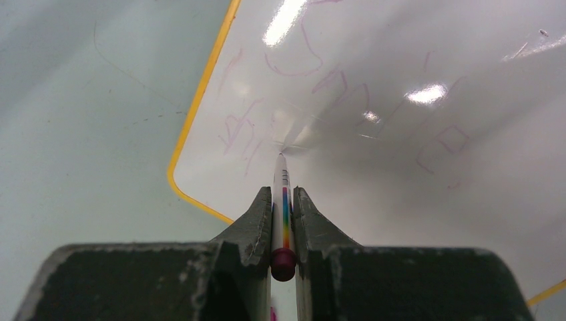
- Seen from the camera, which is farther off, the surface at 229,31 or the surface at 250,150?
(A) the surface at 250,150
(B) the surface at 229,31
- A
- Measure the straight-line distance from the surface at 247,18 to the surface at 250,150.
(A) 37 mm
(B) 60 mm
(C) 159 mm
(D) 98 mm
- D
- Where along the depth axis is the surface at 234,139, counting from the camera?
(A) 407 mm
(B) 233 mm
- B
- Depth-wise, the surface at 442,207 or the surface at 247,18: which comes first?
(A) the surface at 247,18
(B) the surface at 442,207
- A
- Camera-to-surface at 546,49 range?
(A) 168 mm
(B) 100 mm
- A
